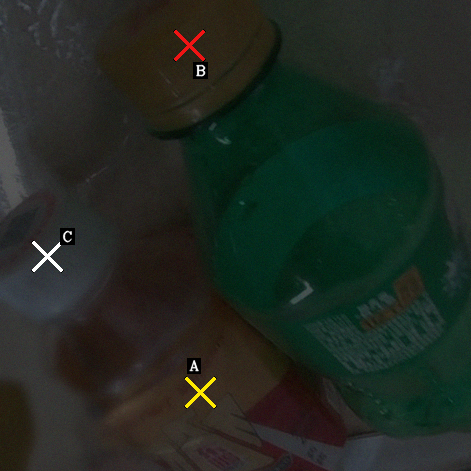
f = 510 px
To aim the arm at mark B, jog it 0.011 m to the left and 0.060 m up.
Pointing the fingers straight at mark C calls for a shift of 0.048 m to the left and 0.013 m up.
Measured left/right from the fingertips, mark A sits 0.015 m to the left.
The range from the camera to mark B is 0.082 m.
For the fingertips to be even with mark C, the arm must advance 0.029 m.
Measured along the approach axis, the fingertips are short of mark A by 0.030 m.
